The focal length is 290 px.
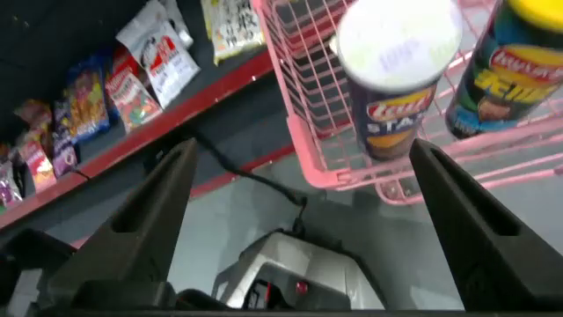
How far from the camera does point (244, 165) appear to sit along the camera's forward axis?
105.7 cm

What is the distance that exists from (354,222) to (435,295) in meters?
0.30

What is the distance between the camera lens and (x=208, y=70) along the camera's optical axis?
2.079 ft

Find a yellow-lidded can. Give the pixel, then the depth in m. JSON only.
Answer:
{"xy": [509, 65], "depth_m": 0.190}

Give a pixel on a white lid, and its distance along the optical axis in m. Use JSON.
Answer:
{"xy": [398, 75], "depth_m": 0.154}

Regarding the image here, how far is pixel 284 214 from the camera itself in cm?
105.8

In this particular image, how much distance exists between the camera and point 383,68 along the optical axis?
15.6cm

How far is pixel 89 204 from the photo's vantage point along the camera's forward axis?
1.39 metres

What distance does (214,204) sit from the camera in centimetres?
120.2

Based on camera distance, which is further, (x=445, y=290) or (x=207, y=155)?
(x=207, y=155)

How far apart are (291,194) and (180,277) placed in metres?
0.66

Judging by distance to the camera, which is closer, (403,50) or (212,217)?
(403,50)

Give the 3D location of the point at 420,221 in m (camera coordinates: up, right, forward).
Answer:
(-0.180, 0.419, 0.847)

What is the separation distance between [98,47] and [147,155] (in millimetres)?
520

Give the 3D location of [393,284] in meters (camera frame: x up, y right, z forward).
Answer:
(-0.378, 0.350, 0.875)

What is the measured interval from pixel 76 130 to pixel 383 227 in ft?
3.06

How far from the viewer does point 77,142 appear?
81.9cm

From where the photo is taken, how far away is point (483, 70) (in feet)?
0.70

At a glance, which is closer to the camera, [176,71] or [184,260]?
[176,71]
